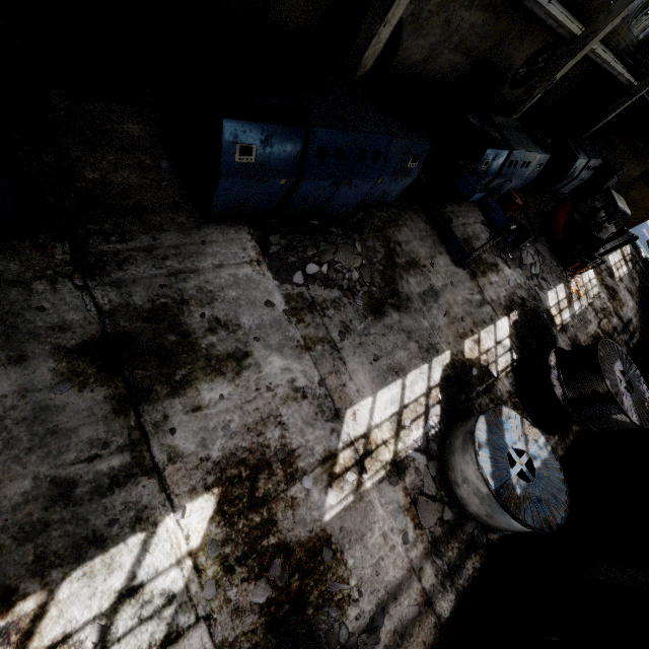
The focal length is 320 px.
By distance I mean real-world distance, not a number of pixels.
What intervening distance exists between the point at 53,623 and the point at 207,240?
5.06 meters

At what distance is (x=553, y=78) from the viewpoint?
39.0ft

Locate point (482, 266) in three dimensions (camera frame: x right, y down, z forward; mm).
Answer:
(4856, -1795, 9992)

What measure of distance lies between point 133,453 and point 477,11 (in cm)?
1640

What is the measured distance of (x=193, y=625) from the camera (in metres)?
3.65

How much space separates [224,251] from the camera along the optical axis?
5.73 m

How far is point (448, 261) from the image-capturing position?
30.1ft

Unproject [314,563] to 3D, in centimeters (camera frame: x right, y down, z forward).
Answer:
(-13, 331, 450)

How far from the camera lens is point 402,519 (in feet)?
17.7

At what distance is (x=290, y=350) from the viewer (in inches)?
221

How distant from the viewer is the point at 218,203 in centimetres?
557

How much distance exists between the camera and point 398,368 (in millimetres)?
6656

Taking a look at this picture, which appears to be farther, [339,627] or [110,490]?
[339,627]

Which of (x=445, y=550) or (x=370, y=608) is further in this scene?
(x=445, y=550)

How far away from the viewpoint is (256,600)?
4008mm

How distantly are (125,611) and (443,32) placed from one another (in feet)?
55.3

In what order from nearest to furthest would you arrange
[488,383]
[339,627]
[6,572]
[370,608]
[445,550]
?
[6,572] < [339,627] < [370,608] < [445,550] < [488,383]

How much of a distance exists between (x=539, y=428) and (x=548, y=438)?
0.36 meters

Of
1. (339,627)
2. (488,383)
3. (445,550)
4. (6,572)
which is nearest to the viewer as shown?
(6,572)

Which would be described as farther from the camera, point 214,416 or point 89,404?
point 214,416

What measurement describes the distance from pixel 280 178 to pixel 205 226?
157 cm

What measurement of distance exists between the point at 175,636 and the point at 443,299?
7833mm

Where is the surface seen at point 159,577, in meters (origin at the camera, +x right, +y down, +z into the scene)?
(-1.86, 2.86, 3.67)
